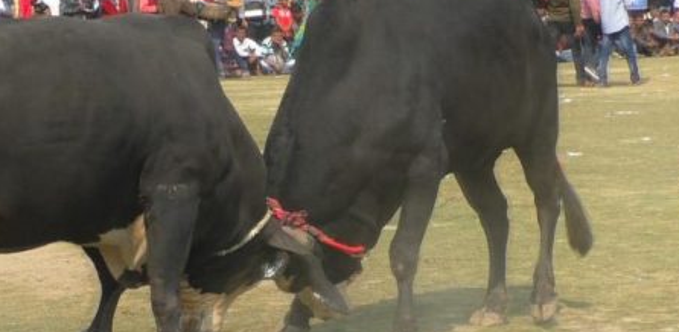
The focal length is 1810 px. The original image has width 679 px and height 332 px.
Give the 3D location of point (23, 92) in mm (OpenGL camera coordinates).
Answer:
(-1281, 299, -7337)

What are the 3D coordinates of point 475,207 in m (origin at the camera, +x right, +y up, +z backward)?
(0.77, -0.24, -10.21)

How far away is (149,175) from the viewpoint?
772 cm

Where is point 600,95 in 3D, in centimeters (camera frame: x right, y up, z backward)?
(348, 94, -2415)

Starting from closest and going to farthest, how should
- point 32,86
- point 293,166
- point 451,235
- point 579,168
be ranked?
point 32,86 < point 293,166 < point 451,235 < point 579,168

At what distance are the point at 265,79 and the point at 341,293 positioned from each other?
2042 cm

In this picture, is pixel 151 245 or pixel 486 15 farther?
pixel 486 15

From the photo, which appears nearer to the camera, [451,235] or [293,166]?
[293,166]

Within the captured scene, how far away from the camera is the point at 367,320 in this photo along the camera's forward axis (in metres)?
9.69

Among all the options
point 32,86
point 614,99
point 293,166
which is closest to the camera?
point 32,86

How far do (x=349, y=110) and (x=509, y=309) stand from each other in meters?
1.81

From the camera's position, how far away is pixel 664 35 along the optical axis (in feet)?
109

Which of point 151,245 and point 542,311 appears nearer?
point 151,245

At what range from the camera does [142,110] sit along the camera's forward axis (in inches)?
302

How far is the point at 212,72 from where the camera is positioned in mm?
8104

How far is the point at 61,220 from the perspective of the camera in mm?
7570

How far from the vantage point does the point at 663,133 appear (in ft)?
59.9

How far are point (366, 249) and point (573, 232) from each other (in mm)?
1766

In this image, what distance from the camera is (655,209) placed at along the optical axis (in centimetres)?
1292

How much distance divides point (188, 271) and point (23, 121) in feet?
4.15

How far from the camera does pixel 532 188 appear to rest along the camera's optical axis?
10.1 metres

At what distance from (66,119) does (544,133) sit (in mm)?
3444

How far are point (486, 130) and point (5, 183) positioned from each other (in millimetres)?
3105
